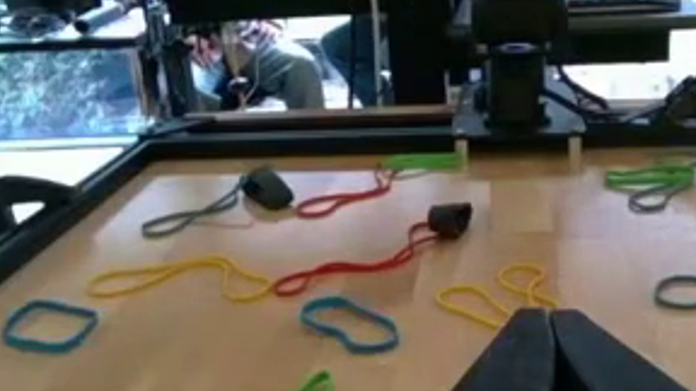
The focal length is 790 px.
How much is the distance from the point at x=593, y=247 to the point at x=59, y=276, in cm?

My estimate is 37.3 cm.

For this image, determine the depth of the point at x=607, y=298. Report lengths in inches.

18.2 in, roughly.

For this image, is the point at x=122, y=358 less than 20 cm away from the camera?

No.

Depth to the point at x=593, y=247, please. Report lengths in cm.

About 52.8 cm.

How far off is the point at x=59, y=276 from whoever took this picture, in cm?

The depth is 57.6 cm.

